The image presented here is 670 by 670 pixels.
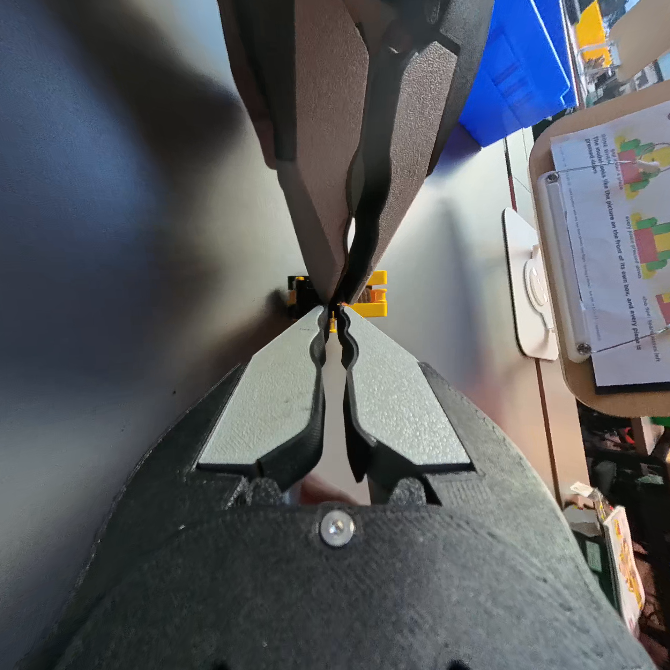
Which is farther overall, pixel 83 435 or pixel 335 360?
pixel 335 360

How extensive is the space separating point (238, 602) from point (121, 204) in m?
0.15

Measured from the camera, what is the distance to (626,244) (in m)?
0.30

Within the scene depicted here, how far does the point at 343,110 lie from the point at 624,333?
368 mm

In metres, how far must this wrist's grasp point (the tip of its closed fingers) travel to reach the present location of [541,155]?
0.36

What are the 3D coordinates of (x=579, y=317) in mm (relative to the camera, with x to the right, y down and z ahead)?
(261, -19, 299)

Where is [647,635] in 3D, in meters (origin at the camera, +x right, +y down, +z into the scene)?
(1.826, 1.753, 1.641)

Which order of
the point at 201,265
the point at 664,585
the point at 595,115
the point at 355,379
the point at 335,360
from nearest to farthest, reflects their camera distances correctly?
1. the point at 355,379
2. the point at 201,265
3. the point at 335,360
4. the point at 595,115
5. the point at 664,585

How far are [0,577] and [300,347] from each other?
0.396 ft

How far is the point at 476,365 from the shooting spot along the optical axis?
0.30m

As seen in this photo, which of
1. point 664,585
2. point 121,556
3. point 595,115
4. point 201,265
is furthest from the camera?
point 664,585

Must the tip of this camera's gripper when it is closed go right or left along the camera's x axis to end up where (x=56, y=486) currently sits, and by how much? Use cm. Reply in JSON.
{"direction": "left", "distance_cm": 9.9}

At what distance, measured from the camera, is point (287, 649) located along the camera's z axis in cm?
3.8

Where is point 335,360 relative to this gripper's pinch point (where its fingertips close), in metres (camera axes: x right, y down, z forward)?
(0.001, 0.031, 0.034)

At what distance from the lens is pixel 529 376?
390mm

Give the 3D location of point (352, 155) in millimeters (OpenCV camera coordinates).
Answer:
(6, -64, 101)

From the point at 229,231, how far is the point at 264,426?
12.1cm

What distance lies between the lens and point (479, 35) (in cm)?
10.3

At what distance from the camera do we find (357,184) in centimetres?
13.2

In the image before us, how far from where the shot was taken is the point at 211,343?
0.460ft

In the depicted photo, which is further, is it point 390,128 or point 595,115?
point 595,115

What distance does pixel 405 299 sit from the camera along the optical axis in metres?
0.24

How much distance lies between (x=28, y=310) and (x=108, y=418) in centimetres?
4.9

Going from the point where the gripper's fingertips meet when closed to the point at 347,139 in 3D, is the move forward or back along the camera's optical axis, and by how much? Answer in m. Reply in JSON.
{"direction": "back", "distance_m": 0.056}

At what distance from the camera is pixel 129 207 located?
127mm

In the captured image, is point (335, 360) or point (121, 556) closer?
point (121, 556)

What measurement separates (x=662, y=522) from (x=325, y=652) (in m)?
2.10
